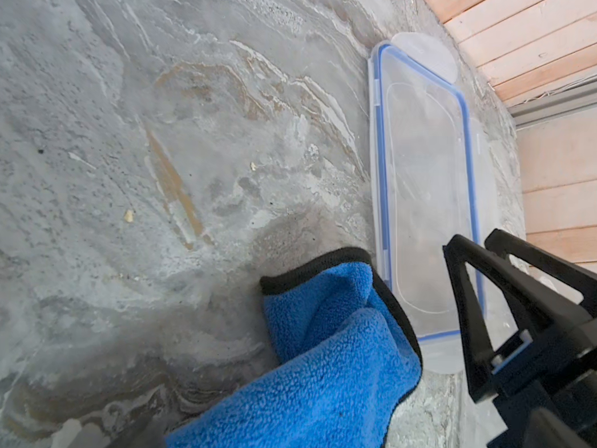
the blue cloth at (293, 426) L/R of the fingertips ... left
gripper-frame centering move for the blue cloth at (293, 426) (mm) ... left by 20; down by 43
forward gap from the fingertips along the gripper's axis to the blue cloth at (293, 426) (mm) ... 32
